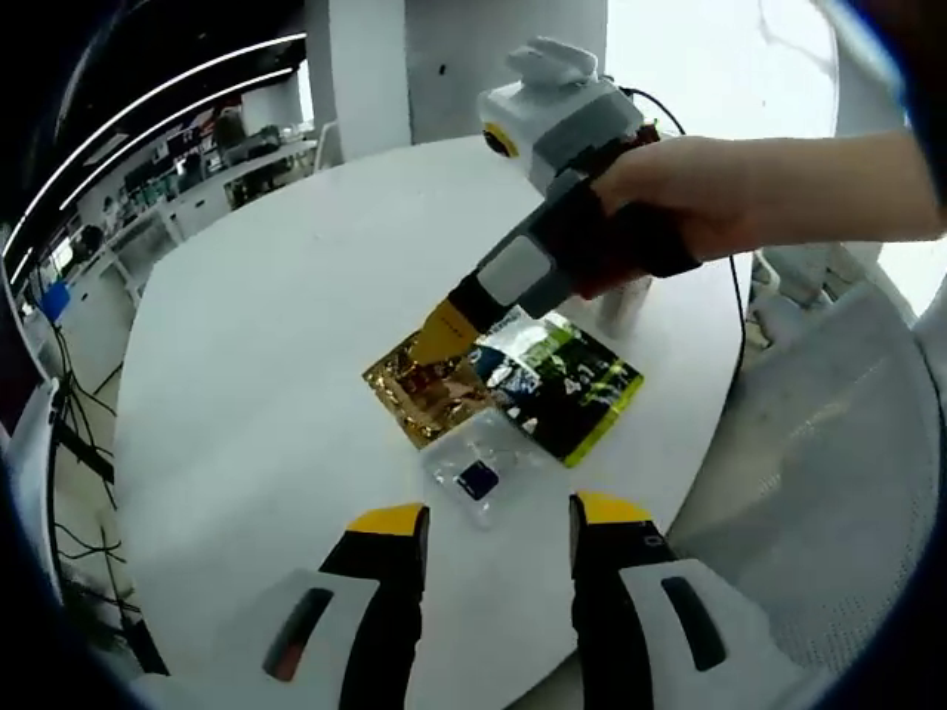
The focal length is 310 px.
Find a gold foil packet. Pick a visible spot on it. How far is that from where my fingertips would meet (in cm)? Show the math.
Where the fingertips would meet: pixel (474, 475), depth ≈ 12.4 cm
Gold foil packet: pixel (429, 398), depth ≈ 19.5 cm
Ahead = object depth − fingertip depth = 19.5 − 12.4 = 7.1 cm
Right of the fingertips ≈ -3.0 cm
Down from the fingertips ≈ -2.3 cm
Distance = √(ahead² + right² + down²) = √(7.1² + (-3.0)² + (-2.3)²) = 8.0 cm
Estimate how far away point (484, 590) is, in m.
0.152
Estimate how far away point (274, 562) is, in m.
0.148
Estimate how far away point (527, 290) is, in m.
0.135
